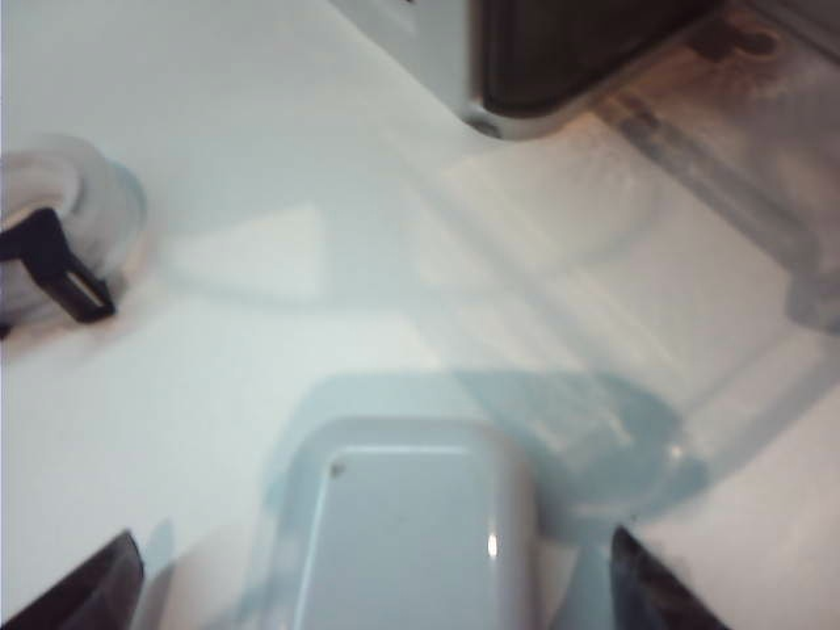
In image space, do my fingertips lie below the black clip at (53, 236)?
Yes.
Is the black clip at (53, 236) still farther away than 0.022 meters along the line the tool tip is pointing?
yes
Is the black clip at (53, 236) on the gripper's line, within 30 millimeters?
no
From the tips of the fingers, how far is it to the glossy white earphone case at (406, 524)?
Roughly 0.9 centimeters.
